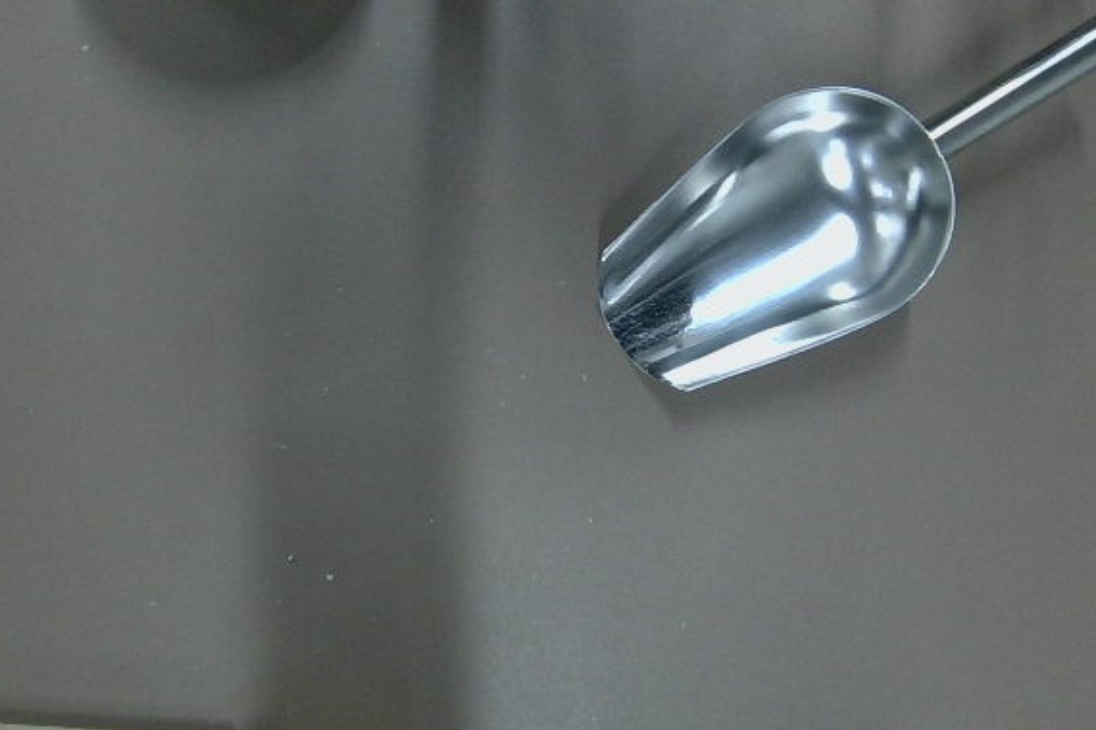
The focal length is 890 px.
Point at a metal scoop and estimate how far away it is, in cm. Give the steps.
Location: (777, 244)
Edge pixels: (841, 86), (926, 284)
Apparent size = √((926 - 841)² + (284 - 86)²) = 215 px
True size ≈ 8.8 cm
Depth = focal length × true size / apparent size = 890 × 8.8 / 215 = 36.4 cm
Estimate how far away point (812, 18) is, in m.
0.395
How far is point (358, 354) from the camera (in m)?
0.394
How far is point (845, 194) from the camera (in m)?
0.364
